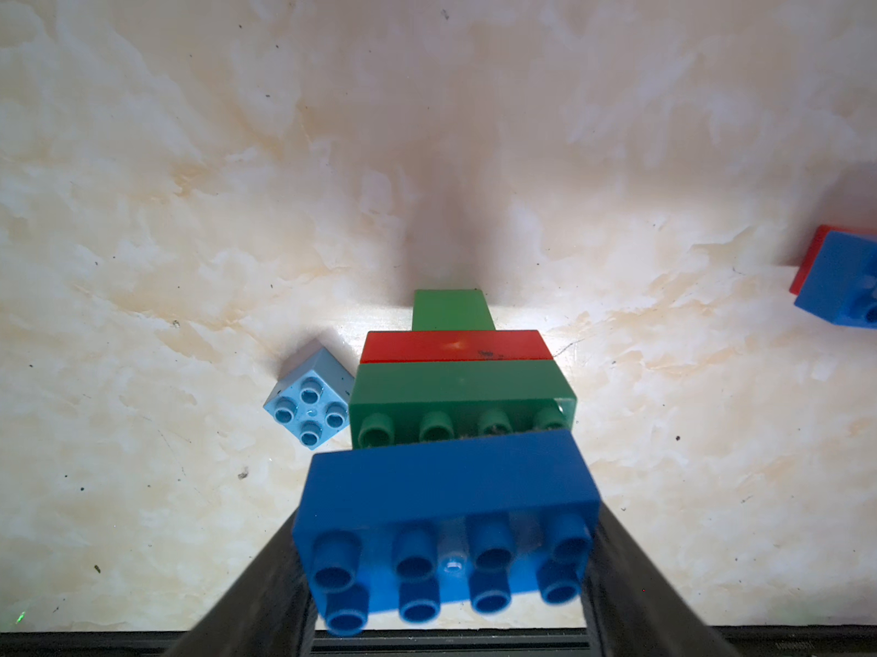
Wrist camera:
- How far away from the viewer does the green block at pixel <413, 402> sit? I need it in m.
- around 0.100 m
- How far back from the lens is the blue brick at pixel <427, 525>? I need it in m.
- around 0.074 m
